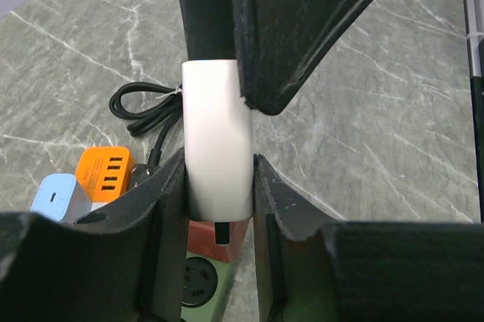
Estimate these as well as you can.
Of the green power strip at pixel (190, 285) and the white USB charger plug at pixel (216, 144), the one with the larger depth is the green power strip.
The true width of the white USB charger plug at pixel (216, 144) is 2.4 centimetres.
